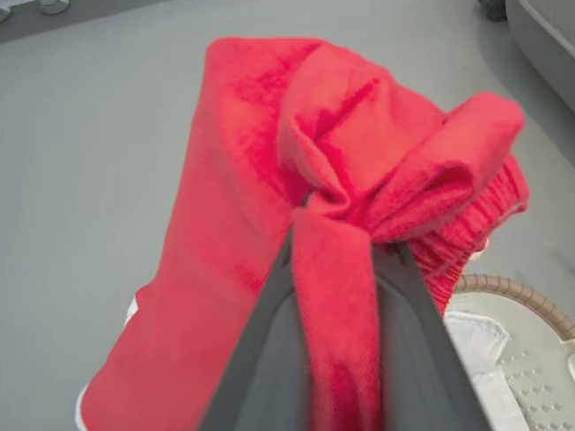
Please give distance of the surface at (554,276) from the surface at (53,133).
1) 56.5cm
2) 122.3cm
1
Is the surface at (360,289) or the surface at (53,133) the nearer one?
1) the surface at (360,289)
2) the surface at (53,133)
1
Say which is nearer to the lens: the surface at (147,249) or the surface at (406,153).
1) the surface at (147,249)
2) the surface at (406,153)
2
Where along the depth axis is the surface at (335,224), counting from the camera?
1) 8.4cm
2) 5.0cm
1
Find the distance between the surface at (346,392) and the camera.
1) 15.3cm
2) 7.2cm
3) 32.5cm
4) 68.9cm
2
how far the surface at (360,289) from the surface at (147,249)
1) 80.3cm
2) 39.6cm
2
Distance of the surface at (554,276) from the lens?
1) 42.8cm
2) 63.9cm
1
